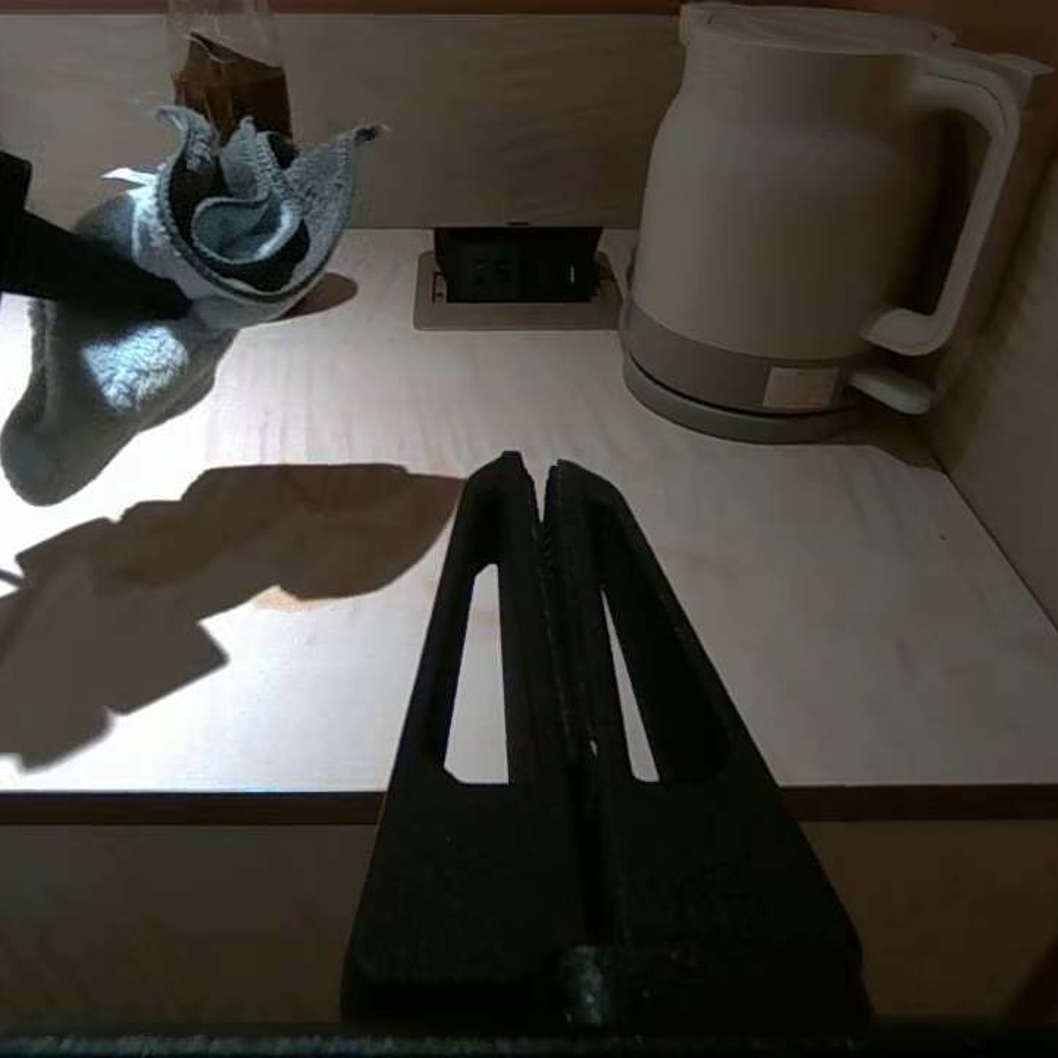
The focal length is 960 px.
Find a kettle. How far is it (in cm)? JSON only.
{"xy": [792, 181], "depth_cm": 42.0}
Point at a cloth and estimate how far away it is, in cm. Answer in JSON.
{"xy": [229, 218], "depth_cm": 34.6}
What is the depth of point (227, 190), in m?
0.349
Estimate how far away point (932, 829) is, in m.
0.342
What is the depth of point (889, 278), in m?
0.448
